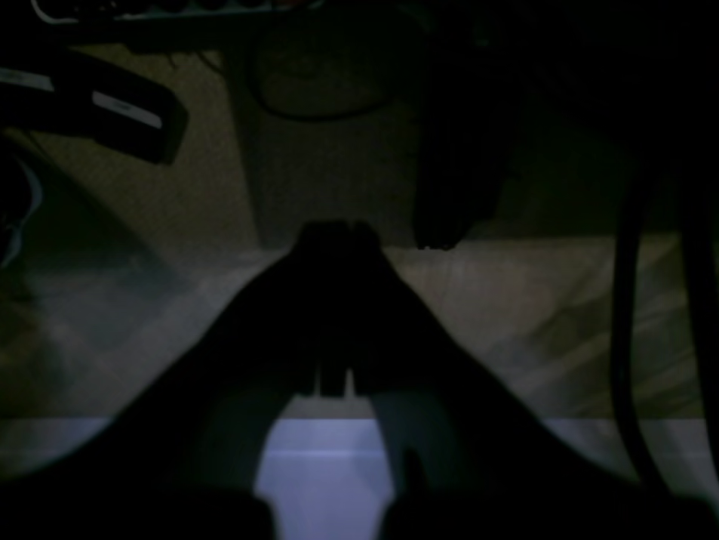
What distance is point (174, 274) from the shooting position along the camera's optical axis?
0.718 meters

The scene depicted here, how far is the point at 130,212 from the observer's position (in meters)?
0.629

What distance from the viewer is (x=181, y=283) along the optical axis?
28.81 inches

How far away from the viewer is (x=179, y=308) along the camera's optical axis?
775 mm

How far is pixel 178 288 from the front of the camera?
2.429ft

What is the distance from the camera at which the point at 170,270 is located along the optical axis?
70.9 cm

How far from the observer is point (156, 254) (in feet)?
2.251

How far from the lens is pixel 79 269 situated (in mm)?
711

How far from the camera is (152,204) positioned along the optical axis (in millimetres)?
621

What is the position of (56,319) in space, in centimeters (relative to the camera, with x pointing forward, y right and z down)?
(80.1, -63.1, 10.2)
